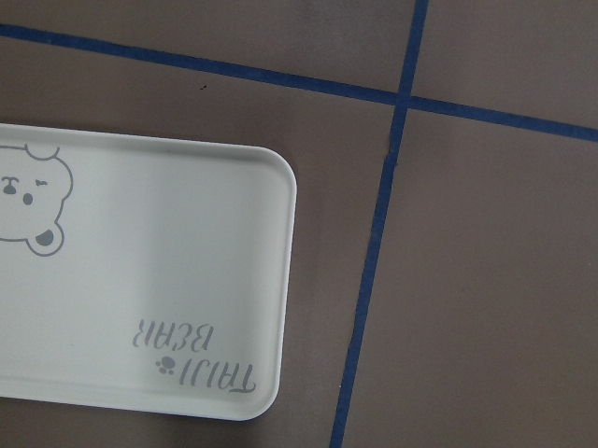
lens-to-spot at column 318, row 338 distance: 35.9 centimetres
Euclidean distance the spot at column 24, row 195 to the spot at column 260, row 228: 19.5 centimetres
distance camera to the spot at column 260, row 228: 35.2 centimetres
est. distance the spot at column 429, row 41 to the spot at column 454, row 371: 27.0 centimetres
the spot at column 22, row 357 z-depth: 36.1 centimetres
